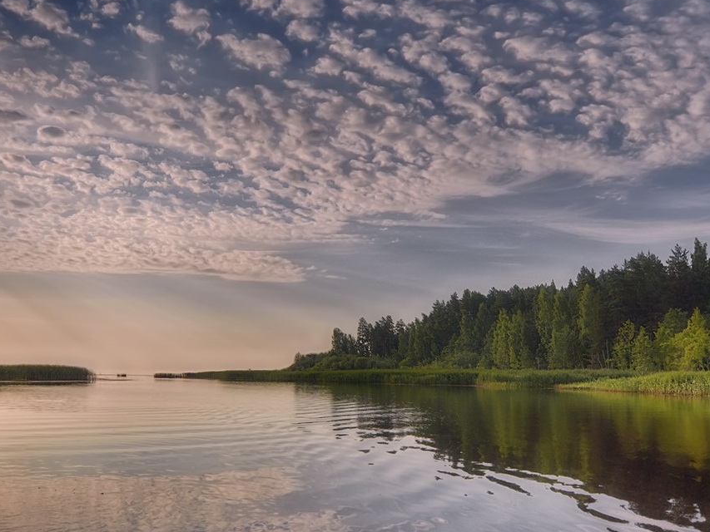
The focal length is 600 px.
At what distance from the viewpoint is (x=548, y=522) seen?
1131cm

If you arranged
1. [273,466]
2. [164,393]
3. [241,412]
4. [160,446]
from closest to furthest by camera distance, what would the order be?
1. [273,466]
2. [160,446]
3. [241,412]
4. [164,393]

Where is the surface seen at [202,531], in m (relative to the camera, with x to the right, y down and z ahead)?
(-2.64, 4.62, 10.03)

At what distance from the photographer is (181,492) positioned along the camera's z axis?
13.0 metres

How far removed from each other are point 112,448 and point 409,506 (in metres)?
12.0

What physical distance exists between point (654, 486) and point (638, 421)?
20.5 meters

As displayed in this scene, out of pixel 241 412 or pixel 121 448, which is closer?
pixel 121 448

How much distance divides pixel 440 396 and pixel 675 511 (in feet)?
174

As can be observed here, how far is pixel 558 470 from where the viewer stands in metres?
17.3

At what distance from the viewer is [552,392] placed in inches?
3044

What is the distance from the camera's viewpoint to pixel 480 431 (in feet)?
91.5

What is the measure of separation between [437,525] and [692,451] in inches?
583

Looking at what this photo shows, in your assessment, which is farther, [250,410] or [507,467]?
[250,410]

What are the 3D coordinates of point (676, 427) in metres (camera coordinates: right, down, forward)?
(16.22, 8.25, 30.25)

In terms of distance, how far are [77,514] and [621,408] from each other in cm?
4267

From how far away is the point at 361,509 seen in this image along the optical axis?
39.9ft

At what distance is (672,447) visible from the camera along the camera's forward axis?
22484 mm

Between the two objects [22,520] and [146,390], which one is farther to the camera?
[146,390]

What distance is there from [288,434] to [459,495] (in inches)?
515

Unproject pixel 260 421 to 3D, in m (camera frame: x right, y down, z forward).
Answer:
(-5.07, 8.37, 31.43)

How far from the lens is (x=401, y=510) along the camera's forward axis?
12125mm

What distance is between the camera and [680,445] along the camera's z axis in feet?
75.3

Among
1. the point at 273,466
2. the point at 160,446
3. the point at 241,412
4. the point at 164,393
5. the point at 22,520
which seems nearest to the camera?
the point at 22,520
